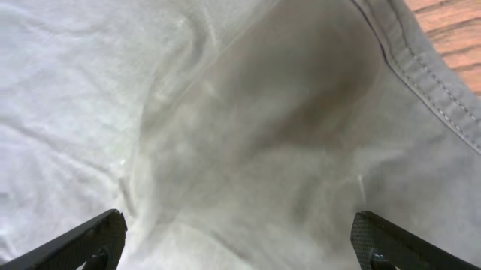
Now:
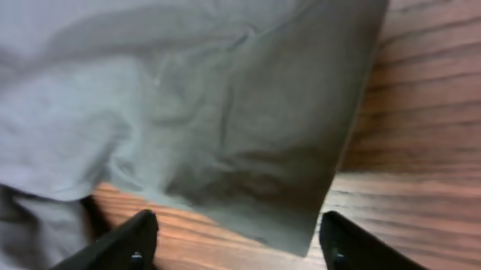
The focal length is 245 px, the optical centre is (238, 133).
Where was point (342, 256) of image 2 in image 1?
on the gripper
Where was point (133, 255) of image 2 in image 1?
on the gripper
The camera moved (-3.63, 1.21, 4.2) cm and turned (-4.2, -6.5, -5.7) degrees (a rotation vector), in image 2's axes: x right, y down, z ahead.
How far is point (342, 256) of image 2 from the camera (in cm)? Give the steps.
Match in image 1: it moves with the camera, so can't triangulate
Depth ≈ 7.7 cm
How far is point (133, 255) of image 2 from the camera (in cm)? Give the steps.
Match in image 1: it moves with the camera, so can't triangulate
Depth ≈ 7.5 cm
